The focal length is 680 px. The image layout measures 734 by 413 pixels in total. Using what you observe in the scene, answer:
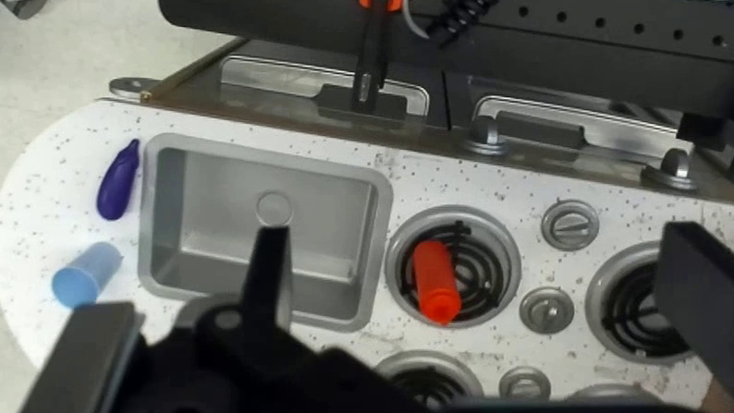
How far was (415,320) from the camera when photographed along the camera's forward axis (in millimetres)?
703

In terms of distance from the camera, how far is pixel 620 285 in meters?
0.66

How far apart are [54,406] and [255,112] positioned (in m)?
0.62

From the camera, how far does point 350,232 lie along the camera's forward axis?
0.75 m

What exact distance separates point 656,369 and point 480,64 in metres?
0.40

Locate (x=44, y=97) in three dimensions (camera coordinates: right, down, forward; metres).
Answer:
(-0.601, -0.204, 1.252)

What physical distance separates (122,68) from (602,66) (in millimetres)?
976

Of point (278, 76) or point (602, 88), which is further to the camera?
point (278, 76)

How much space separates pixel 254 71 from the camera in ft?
2.49

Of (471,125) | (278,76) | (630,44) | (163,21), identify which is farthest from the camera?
(163,21)

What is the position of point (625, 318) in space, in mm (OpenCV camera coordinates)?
(250, 108, 666)

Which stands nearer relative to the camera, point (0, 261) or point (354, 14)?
point (354, 14)

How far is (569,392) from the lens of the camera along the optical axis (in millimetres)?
715

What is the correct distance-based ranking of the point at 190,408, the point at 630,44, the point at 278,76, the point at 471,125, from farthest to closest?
the point at 278,76, the point at 471,125, the point at 630,44, the point at 190,408

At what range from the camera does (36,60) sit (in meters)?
1.22

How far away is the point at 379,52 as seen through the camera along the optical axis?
455mm

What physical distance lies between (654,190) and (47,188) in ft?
1.97

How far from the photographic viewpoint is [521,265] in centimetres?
67.1

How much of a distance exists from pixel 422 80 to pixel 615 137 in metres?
0.23

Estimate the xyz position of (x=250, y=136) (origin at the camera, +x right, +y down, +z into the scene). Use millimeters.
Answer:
(-114, -69, 655)

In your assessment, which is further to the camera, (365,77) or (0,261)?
(0,261)

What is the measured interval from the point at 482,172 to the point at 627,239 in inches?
5.99

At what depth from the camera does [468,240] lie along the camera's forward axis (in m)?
0.67
